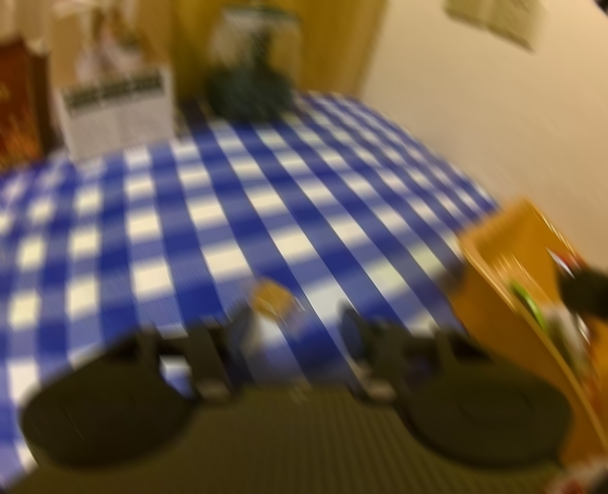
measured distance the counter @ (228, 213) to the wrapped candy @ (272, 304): 99 millimetres
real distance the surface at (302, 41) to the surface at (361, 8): 148 millimetres
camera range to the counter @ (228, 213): 235 millimetres
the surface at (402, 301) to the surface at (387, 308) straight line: 16 millimetres
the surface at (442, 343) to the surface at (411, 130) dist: 495 millimetres
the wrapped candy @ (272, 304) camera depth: 172 millimetres
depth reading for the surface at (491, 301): 152 millimetres
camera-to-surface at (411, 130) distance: 475 millimetres
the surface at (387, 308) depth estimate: 196 millimetres
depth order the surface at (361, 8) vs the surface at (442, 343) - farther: the surface at (361, 8)
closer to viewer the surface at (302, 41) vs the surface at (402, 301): the surface at (402, 301)
